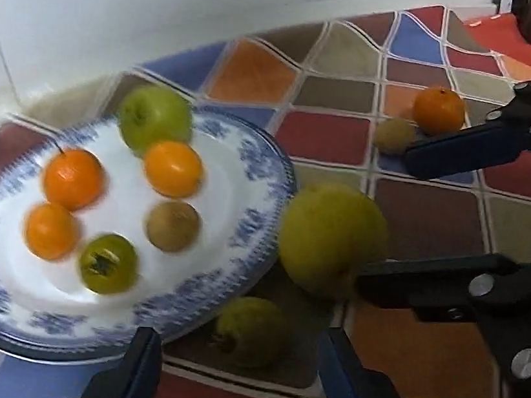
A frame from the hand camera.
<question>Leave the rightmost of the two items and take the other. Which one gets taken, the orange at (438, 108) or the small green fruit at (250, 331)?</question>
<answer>the small green fruit</answer>
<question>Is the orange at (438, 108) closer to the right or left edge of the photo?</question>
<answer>right</answer>
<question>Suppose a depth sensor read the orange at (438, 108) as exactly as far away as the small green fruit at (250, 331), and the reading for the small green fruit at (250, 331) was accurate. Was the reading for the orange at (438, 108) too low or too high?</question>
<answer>too low</answer>
